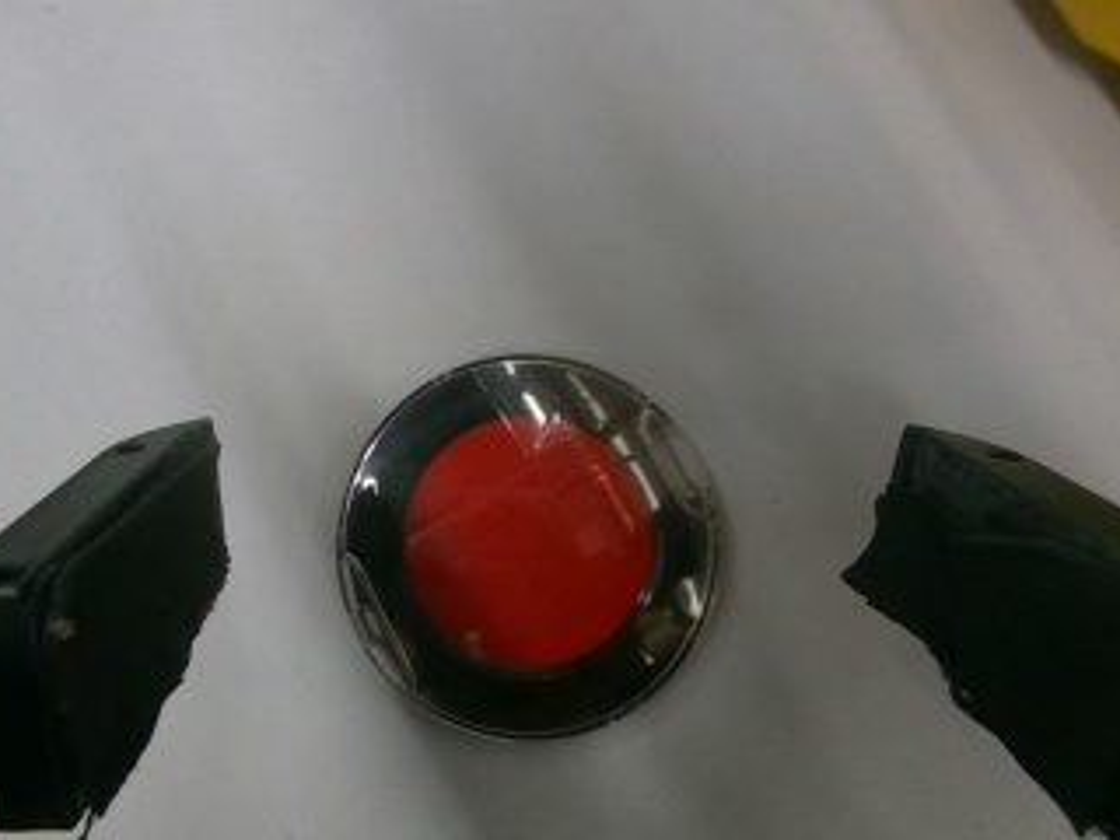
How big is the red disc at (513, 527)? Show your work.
True size: about 4.0 cm
Endpoints: (439, 453), (614, 628)
Size in pixels = sqrt((614 - 439)^2 + (628 - 453)^2) = 247 px
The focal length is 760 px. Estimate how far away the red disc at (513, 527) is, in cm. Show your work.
Distance = focal length * true size / size in pixels = 760 * 4.0 / 247 = 12.3 cm
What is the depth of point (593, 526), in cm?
12.3
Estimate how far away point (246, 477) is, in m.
0.133
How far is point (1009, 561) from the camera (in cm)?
7.4
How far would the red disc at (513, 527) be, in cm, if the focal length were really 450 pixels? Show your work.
Distance = focal length * true size / size in pixels = 450 * 4.0 / 247 = 7.3 cm
